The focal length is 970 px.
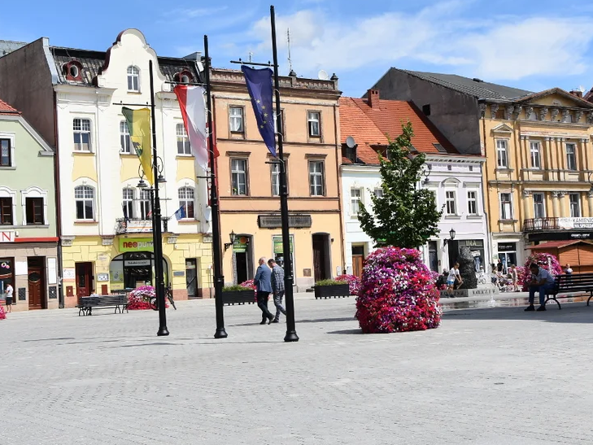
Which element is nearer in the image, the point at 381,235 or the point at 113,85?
the point at 381,235

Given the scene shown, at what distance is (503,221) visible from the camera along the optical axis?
66.0 metres

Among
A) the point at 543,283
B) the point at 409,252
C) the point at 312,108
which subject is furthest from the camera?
the point at 312,108

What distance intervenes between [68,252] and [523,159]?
1300 inches

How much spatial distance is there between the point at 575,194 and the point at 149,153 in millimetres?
49121

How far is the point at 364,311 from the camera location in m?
21.2

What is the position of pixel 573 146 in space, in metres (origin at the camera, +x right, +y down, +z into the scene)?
(20.30, -5.56, 71.39)

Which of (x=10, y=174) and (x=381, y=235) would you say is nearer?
(x=381, y=235)

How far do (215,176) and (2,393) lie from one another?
34.8 ft

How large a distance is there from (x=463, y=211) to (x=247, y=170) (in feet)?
52.4

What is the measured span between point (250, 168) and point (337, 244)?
7381 millimetres

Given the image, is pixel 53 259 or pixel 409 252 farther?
pixel 53 259

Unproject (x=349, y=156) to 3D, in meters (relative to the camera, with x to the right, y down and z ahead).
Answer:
(3.32, -4.15, 61.06)

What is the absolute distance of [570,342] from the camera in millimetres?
16230

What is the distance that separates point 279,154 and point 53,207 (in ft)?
105

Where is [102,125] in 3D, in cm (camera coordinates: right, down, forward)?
(-1048, -522, 5218)

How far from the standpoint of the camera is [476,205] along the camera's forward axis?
2555 inches

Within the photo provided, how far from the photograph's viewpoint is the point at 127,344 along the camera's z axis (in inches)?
877

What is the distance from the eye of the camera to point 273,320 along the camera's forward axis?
27.4 m

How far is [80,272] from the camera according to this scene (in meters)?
51.1

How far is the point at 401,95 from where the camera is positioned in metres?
70.6

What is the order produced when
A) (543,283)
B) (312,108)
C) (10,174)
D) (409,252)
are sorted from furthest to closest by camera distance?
1. (312,108)
2. (10,174)
3. (543,283)
4. (409,252)

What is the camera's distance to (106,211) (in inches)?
2039
